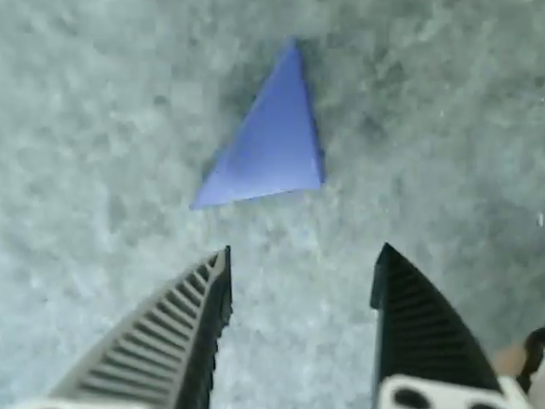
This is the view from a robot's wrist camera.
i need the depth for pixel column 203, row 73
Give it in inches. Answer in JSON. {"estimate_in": 5.7}
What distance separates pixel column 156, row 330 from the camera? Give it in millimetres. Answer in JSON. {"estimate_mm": 93}
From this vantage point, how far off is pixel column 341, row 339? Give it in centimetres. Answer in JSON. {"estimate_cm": 18.6}
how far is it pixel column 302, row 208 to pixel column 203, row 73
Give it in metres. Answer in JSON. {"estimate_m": 0.059}
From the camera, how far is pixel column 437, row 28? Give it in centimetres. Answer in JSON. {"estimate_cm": 13.8}
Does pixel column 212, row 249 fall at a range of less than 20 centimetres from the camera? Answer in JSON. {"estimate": true}
